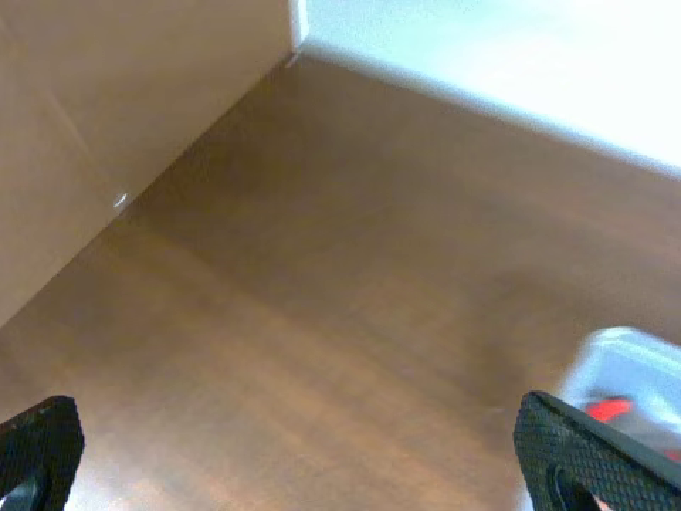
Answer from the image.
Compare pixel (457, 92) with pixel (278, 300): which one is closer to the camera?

Pixel (278, 300).

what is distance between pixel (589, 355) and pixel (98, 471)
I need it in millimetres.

492 mm.

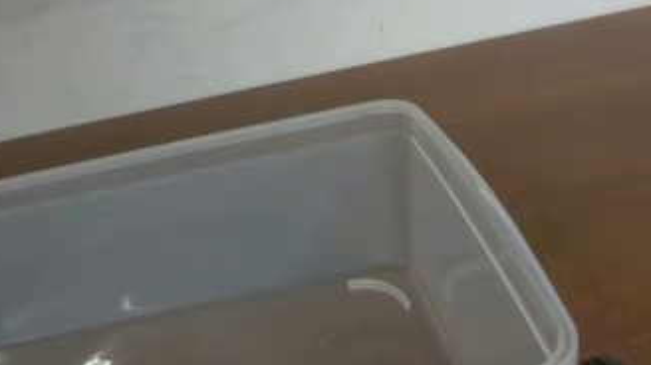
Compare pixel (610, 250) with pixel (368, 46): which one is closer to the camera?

Pixel (610, 250).

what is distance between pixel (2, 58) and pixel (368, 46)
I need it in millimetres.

343 mm.

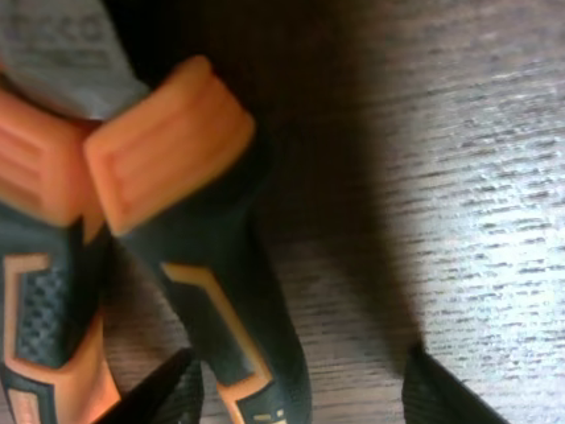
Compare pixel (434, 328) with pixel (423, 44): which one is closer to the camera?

Pixel (423, 44).

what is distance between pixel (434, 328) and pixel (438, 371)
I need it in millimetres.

11 mm.

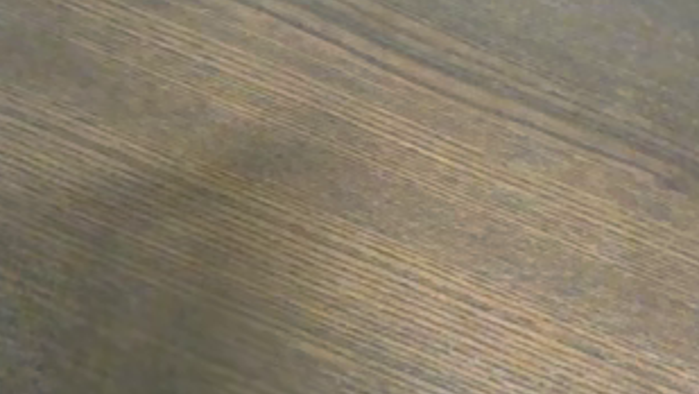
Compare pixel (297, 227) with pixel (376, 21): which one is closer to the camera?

Pixel (297, 227).

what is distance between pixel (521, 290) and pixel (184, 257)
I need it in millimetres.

103 mm.

